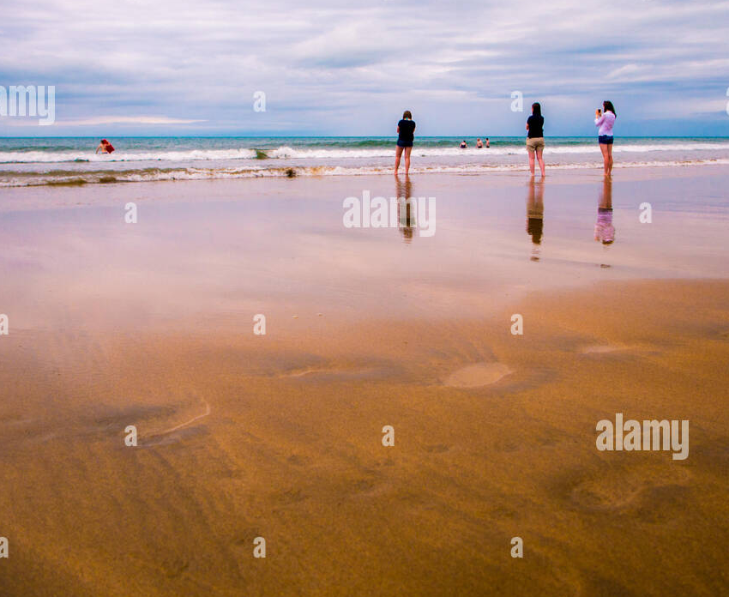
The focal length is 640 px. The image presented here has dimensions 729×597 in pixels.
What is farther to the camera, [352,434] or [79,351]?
[79,351]

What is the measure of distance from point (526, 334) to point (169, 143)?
76613 millimetres

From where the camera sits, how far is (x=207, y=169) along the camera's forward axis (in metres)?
24.9

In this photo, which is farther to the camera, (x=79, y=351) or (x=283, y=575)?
(x=79, y=351)

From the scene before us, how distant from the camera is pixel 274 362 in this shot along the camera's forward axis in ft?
12.6

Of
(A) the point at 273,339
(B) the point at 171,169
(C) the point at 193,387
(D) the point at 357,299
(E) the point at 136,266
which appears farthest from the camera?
(B) the point at 171,169

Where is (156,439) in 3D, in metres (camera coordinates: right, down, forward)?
(-0.92, 0.62, 2.93)

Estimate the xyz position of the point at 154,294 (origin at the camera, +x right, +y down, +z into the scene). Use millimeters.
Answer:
(-1752, -42, 5444)

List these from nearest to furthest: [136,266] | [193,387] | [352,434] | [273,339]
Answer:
[352,434] < [193,387] < [273,339] < [136,266]

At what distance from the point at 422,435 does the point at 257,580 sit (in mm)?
1058

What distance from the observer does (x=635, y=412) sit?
9.94ft

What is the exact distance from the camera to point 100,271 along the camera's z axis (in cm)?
640

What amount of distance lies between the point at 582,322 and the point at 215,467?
9.26 ft

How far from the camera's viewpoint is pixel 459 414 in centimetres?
307

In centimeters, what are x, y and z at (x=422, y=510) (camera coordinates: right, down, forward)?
(21, 76, 236)

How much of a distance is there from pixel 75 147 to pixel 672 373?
56.9 meters

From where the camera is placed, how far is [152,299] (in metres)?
5.27

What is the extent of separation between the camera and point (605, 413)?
10.0 feet

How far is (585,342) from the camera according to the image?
403cm

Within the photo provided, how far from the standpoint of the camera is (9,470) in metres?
2.71

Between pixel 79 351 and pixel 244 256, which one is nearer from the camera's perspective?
pixel 79 351

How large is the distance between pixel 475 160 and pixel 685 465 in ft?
109

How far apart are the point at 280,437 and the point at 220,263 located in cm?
417
